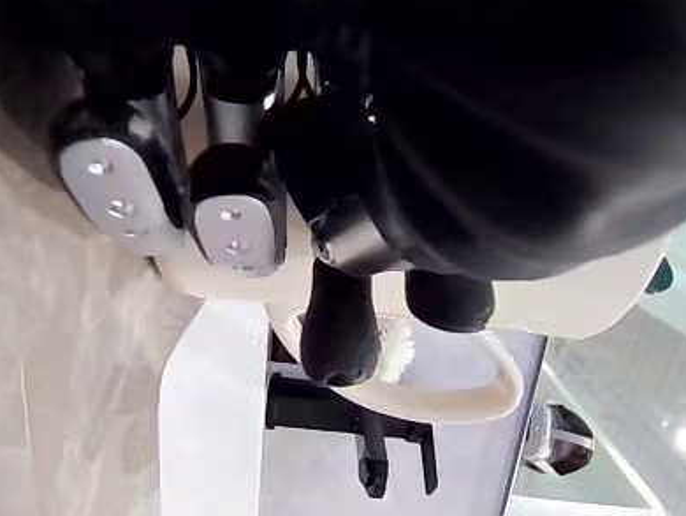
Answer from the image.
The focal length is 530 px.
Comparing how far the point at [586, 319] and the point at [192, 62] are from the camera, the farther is the point at [586, 319].
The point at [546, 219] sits 65 millimeters from the camera.
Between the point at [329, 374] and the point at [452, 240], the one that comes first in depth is the point at [452, 240].
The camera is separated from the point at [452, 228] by 72 millimeters.
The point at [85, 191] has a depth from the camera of 88 millimeters.
